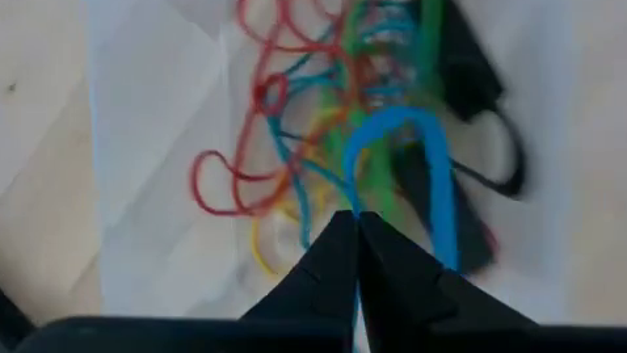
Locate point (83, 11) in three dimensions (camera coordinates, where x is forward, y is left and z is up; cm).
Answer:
(20.9, 11.8, 8.5)

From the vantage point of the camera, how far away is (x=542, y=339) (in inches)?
1.36

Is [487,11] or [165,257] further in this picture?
[165,257]

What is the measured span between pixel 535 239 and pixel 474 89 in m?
0.070

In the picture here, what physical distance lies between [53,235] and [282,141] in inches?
5.52

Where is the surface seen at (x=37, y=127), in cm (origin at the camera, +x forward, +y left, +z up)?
(22.2, 14.9, 2.6)

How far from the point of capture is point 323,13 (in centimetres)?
18.7

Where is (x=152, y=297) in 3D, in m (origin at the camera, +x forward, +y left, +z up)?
(0.220, 0.083, -0.062)

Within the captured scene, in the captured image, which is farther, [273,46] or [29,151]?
[29,151]

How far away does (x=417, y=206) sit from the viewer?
0.178m

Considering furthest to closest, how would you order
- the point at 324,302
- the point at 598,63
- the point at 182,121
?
the point at 182,121, the point at 598,63, the point at 324,302

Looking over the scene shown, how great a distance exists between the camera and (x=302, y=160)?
195 millimetres

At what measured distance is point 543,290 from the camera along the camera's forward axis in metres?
0.182

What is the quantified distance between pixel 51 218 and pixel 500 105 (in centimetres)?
23.2

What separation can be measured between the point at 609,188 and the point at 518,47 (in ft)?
0.221

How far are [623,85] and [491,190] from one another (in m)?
0.065

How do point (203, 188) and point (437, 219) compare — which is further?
point (203, 188)

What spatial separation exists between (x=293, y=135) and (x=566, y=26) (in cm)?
12.1

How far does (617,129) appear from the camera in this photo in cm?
17.0

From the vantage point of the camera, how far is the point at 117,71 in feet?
0.687

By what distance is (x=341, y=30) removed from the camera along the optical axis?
18.4cm

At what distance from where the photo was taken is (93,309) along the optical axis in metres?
0.228

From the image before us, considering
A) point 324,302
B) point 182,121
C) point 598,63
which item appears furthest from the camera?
point 182,121
